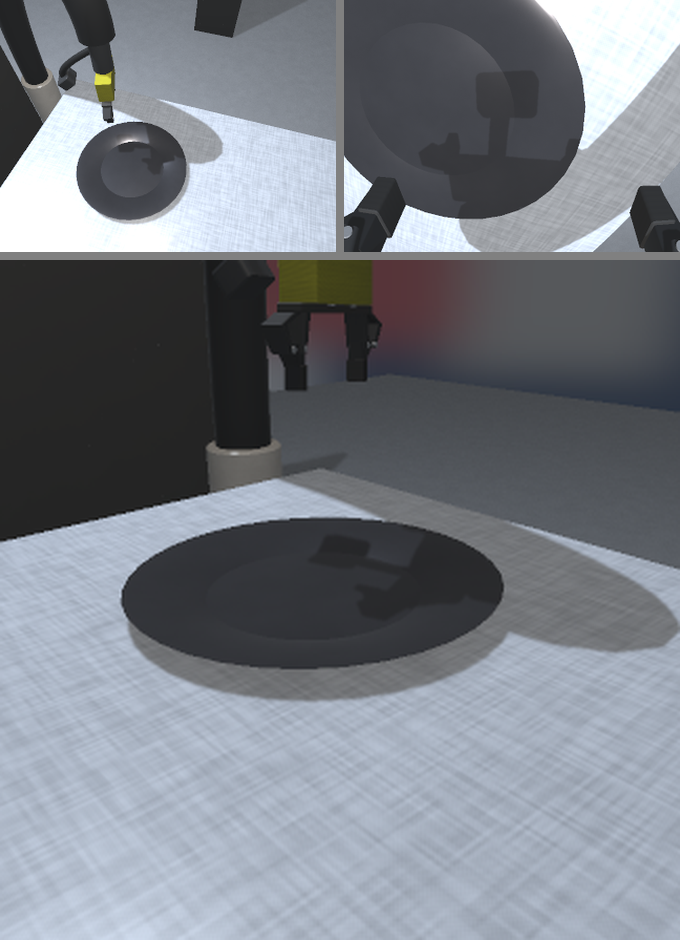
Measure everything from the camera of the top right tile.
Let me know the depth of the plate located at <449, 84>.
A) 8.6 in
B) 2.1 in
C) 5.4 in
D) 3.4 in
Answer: A) 8.6 in
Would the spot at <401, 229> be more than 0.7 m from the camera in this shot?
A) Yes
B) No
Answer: B) No
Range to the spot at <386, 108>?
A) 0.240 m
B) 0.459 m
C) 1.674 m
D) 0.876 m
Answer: A) 0.240 m
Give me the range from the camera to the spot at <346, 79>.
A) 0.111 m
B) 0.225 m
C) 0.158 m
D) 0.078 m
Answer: B) 0.225 m
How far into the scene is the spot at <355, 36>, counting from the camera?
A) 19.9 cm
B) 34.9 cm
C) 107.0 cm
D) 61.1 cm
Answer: A) 19.9 cm
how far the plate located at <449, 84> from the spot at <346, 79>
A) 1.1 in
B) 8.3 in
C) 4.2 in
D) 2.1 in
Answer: C) 4.2 in
